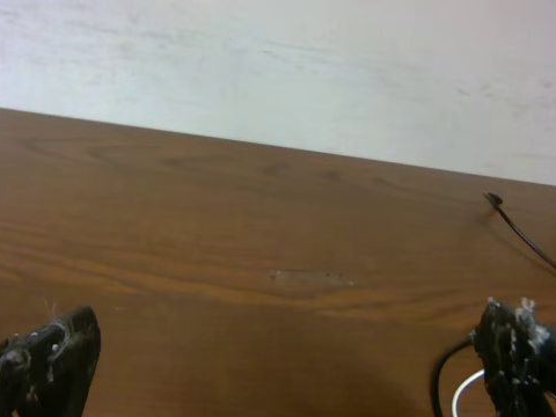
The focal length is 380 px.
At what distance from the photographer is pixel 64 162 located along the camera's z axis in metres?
0.480

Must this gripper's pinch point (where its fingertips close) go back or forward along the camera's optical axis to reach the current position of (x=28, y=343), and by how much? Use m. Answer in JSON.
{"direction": "back", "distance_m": 0.022}

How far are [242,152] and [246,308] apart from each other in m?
0.314

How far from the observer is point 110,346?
27.1 cm

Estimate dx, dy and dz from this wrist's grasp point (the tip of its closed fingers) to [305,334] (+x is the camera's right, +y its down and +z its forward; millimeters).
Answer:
(21, 67, 209)

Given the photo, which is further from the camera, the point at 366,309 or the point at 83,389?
the point at 366,309

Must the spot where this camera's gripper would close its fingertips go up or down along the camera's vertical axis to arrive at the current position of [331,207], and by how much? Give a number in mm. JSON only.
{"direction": "up", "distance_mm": 35}

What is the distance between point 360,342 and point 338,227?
0.529 feet

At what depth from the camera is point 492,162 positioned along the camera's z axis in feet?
2.061

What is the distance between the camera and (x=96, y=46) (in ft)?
1.763

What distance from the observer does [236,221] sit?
42.2 centimetres

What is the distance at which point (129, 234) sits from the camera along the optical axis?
37.9 cm

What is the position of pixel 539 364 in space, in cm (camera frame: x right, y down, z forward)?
(5.2, 3.1, 7.4)

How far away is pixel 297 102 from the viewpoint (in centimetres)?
57.8

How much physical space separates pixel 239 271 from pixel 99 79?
1.312 ft

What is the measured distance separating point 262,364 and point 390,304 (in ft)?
0.452

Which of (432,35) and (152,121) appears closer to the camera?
(432,35)

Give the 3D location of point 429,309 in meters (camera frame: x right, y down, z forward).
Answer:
(0.140, 0.094, 0.346)

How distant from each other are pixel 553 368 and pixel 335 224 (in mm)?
377

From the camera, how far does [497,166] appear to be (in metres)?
0.632

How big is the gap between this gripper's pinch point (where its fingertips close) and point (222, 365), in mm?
196

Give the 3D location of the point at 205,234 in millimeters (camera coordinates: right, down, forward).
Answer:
(-76, 27, 396)

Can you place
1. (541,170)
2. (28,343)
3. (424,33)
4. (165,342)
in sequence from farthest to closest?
(541,170) > (424,33) > (165,342) > (28,343)

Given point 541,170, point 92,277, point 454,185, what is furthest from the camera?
point 541,170

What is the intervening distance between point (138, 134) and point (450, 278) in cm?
47.6

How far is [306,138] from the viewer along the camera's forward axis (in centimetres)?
60.9

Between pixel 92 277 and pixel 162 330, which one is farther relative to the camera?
pixel 92 277
